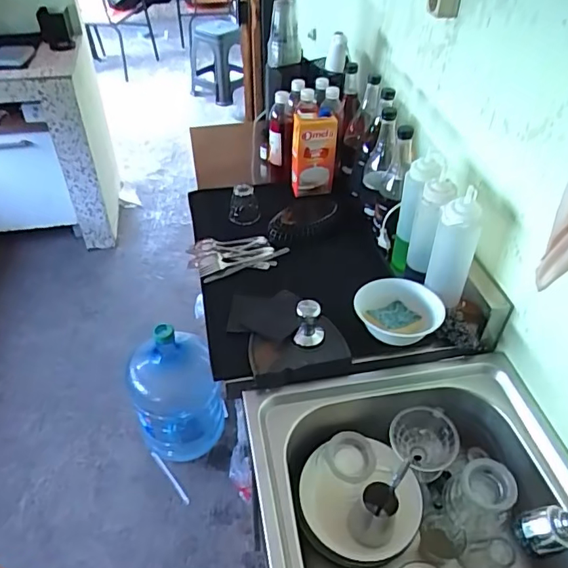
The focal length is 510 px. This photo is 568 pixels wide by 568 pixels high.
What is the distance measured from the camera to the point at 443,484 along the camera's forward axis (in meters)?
0.925

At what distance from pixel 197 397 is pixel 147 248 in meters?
1.207

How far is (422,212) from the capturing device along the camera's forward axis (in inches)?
37.97

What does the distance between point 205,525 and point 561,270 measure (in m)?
1.266

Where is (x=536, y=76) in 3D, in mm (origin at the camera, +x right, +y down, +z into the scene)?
(376, -310, 759)

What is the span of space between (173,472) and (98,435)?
30.2 cm

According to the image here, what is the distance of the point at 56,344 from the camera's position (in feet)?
7.078

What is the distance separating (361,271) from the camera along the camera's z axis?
3.529ft

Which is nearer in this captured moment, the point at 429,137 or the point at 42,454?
the point at 429,137

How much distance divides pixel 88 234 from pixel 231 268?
1714 mm

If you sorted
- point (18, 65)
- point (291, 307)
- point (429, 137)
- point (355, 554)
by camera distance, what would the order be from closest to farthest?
point (355, 554), point (291, 307), point (429, 137), point (18, 65)

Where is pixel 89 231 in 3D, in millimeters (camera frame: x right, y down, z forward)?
(-976, -265, 2553)

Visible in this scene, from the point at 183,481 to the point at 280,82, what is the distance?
1297 mm

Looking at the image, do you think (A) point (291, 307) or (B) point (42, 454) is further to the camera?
(B) point (42, 454)

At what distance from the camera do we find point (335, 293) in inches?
40.98

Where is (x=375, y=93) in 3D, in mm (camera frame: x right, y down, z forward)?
(216, -449, 1199)

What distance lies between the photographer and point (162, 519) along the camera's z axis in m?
1.552

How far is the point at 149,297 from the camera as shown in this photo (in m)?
2.357

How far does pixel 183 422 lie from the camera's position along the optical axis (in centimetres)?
155.9

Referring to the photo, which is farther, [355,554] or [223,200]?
[223,200]

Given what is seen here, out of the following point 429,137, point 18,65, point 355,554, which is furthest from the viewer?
point 18,65

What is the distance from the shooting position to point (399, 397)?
0.922 metres

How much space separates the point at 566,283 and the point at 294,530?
0.565 meters
